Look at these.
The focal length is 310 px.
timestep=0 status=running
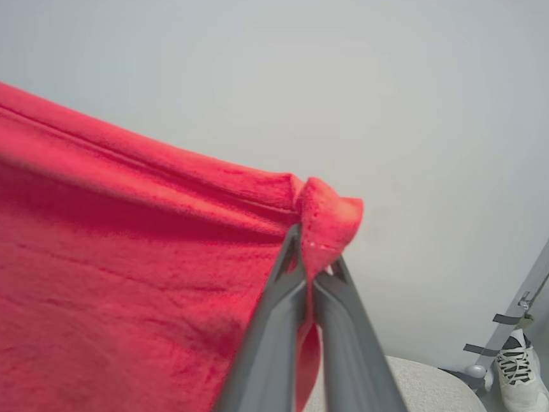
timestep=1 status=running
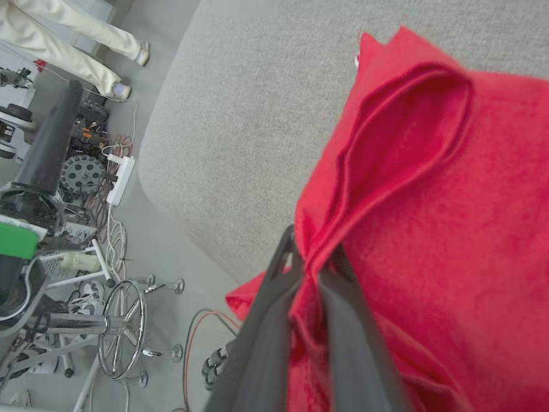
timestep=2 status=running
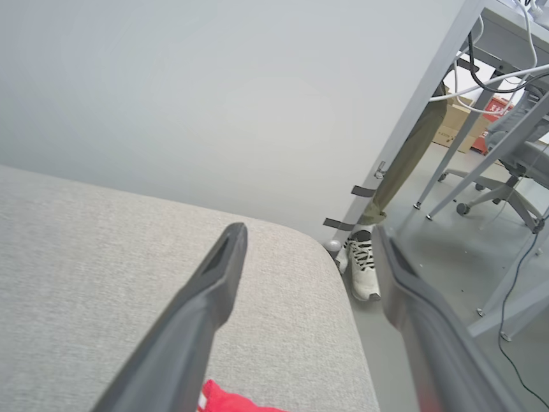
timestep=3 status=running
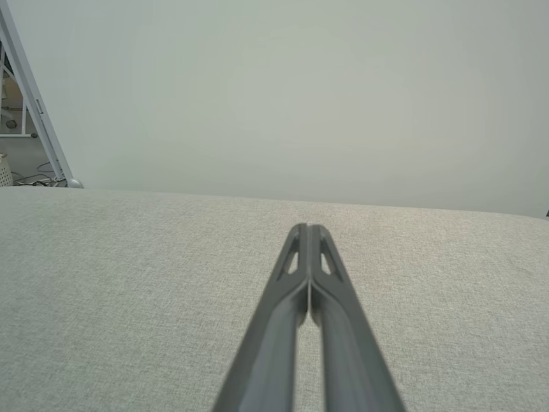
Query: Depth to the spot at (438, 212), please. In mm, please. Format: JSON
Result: {"value_mm": 444}
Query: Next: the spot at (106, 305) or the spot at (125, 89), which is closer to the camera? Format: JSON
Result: {"value": "spot at (106, 305)"}
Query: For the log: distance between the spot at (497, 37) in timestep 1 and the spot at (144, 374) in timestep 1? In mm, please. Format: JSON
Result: {"value_mm": 1462}
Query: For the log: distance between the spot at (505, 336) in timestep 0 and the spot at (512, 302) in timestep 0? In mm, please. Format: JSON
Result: {"value_mm": 89}
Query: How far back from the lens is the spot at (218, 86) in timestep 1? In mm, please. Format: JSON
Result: {"value_mm": 346}
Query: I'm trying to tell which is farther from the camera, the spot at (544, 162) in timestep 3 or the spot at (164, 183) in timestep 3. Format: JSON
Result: {"value": "spot at (164, 183) in timestep 3"}
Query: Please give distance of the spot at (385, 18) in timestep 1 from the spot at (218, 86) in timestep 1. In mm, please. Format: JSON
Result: {"value_mm": 196}
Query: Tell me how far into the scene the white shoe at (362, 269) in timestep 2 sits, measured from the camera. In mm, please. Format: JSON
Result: {"value_mm": 863}
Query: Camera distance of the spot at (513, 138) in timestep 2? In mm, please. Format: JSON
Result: {"value_mm": 1333}
